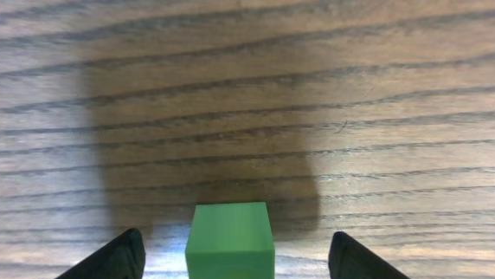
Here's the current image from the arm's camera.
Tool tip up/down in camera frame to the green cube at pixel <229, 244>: up
